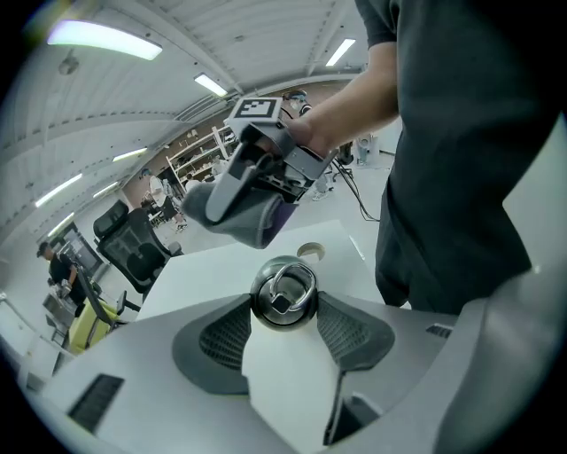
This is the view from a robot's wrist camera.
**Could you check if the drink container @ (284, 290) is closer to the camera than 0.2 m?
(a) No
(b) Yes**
(b) Yes

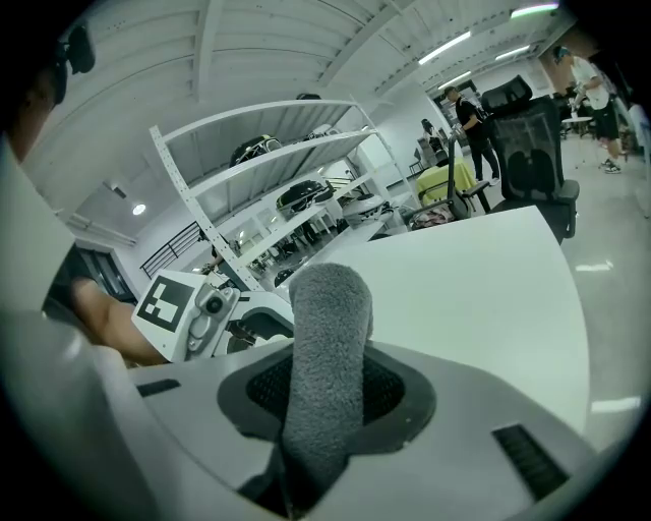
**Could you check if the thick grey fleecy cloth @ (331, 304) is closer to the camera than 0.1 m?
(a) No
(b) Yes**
(b) Yes

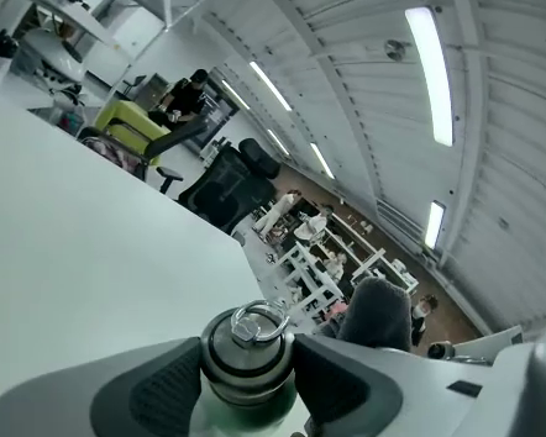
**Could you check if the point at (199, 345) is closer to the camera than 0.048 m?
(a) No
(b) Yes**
(a) No

